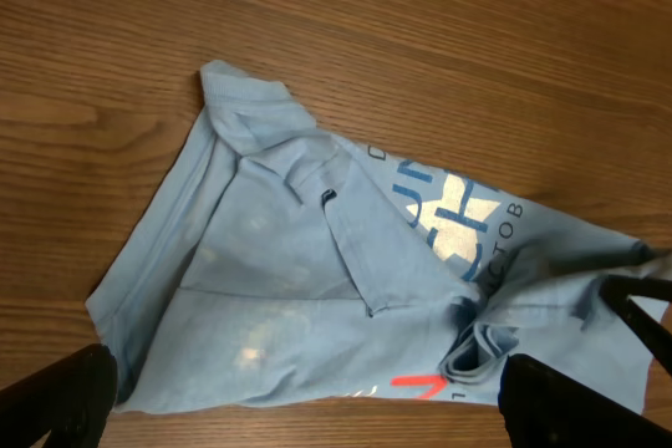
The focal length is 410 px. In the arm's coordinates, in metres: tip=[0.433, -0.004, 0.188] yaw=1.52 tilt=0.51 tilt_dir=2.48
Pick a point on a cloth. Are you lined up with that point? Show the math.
Cloth: pixel (327, 273)
Where the gripper would land: (227, 262)
Error right in the image ≈ 0.072 m
Error up in the image ≈ -0.010 m
Image right, in the arm's axes = (cos(yaw), sin(yaw)) = (cos(1.52), sin(1.52)) = (0.051, 0.999)
Image up, in the arm's axes = (-sin(yaw), cos(yaw)) = (-0.999, 0.051)
Move = error right × image right + error up × image up = 0.072 × (0.051, 0.999) + (-0.010) × (-0.999, 0.051) = (0.014, 0.071) m
Target = tip + move = (0.433, -0.004) + (0.014, 0.071) = (0.447, 0.067) m
Length of the move = √(0.014² + 0.071²) = 0.072 m
Lined up (within 0.02 m)? 0.072 ≥ 0.02, so no
